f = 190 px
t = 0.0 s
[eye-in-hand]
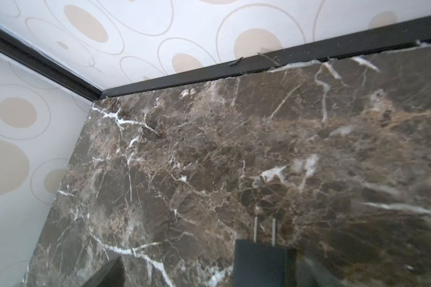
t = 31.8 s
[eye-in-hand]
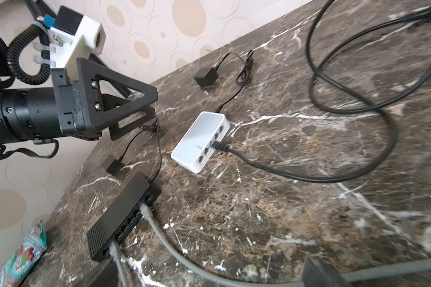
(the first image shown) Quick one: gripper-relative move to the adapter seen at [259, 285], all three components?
right 29 millimeters, down 27 millimeters, forward 8 millimeters

